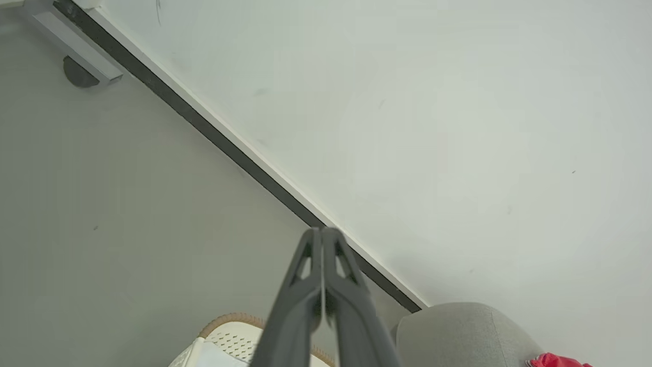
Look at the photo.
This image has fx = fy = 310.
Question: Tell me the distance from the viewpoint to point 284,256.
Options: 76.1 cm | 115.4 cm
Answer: 76.1 cm

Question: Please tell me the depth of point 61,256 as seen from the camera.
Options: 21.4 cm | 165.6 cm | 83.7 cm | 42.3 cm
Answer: 42.3 cm

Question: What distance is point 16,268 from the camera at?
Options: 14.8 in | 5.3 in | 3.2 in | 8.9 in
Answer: 14.8 in

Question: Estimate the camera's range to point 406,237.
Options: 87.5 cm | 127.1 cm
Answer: 87.5 cm

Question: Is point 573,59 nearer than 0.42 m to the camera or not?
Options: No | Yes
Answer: No

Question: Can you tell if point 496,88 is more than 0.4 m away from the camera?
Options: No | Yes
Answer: Yes

